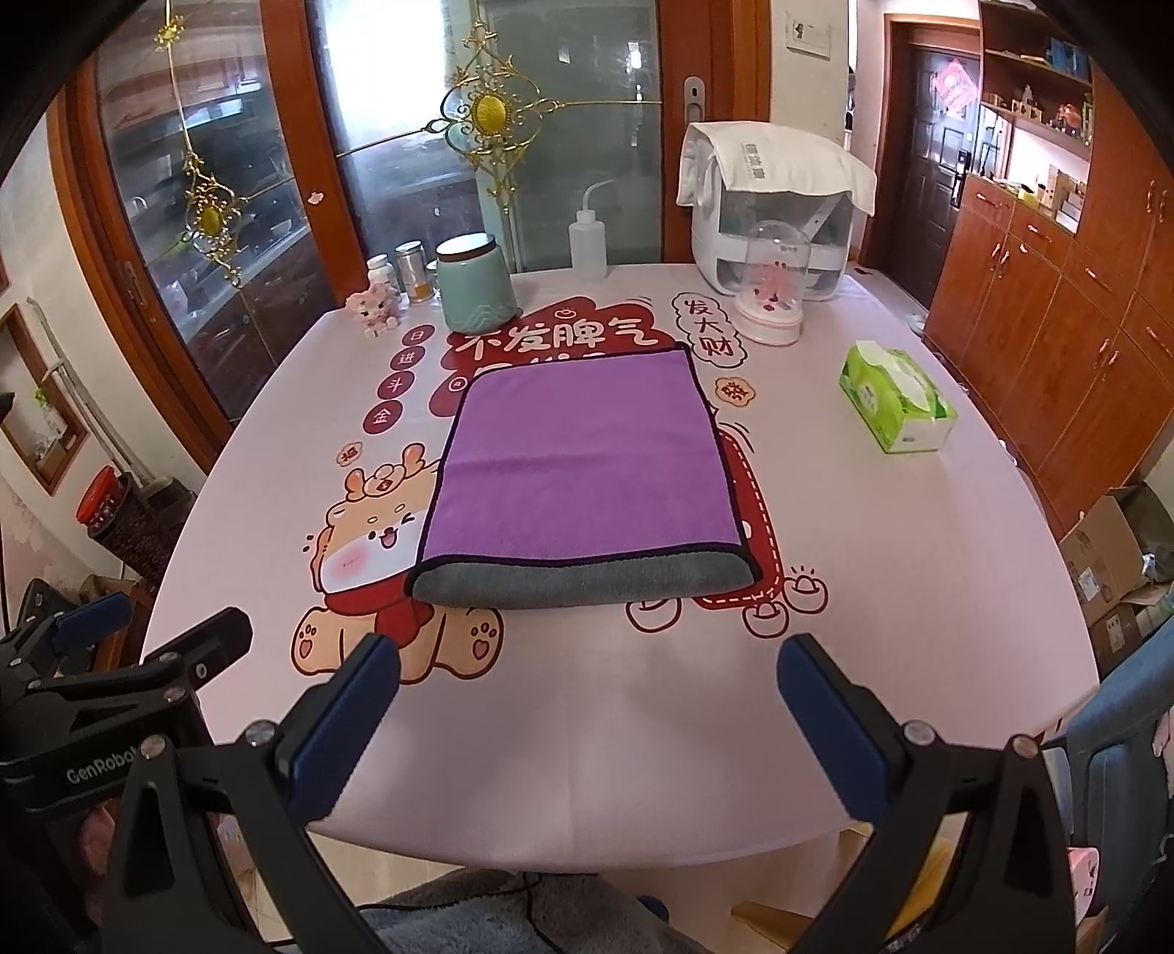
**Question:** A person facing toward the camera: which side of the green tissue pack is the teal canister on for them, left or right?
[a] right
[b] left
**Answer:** a

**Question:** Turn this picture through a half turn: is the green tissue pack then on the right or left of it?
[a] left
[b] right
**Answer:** a

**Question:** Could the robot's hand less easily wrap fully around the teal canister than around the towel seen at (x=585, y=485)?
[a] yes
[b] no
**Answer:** b

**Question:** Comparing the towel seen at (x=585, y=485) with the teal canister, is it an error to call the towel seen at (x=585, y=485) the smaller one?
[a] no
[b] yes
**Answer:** b

